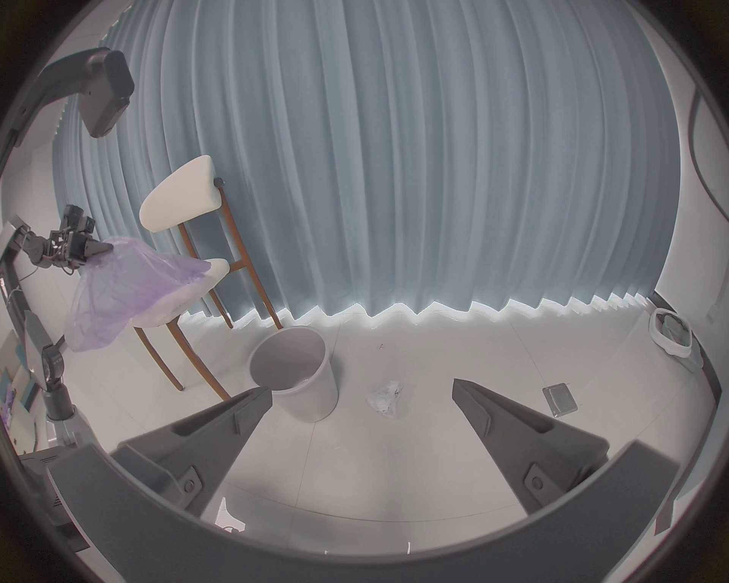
**Question:** Out of pixel (423,431) and pixel (326,217), which is closer in?
**Answer:** pixel (423,431)

**Question:** Tell me the distance between the camera and pixel (506,352). Answer in mm. No need to be exact.
**Answer:** about 639 mm

**Question:** Tell me the distance from the viewpoint to pixel (488,327). Answer in mm. No need to be exact.
**Answer:** about 752 mm

**Question:** i need the depth for pixel (543,346)
Answer in mm. No need to be exact.
**Answer:** about 620 mm

